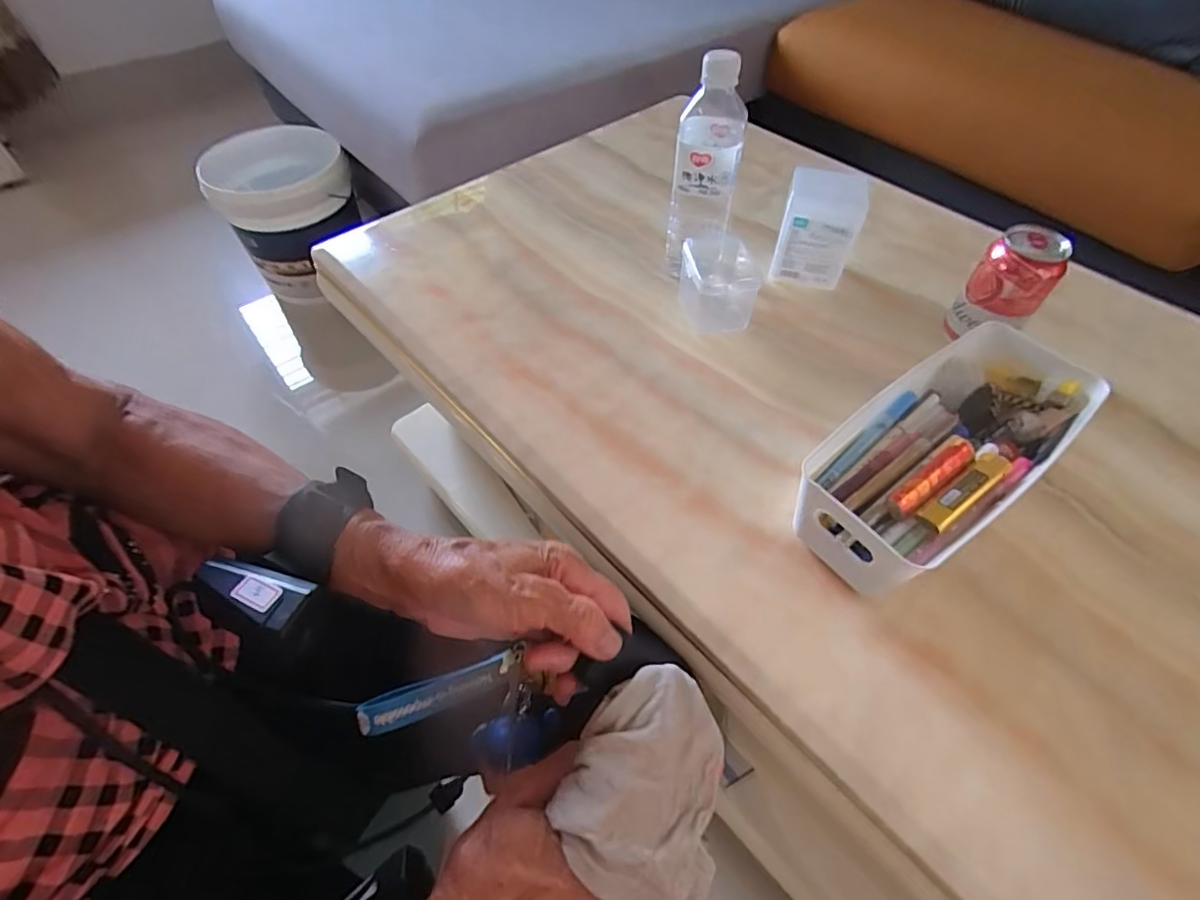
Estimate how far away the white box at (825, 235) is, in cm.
60.2
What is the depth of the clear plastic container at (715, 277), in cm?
58.8
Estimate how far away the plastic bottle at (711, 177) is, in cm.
57.0
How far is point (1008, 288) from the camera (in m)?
0.51
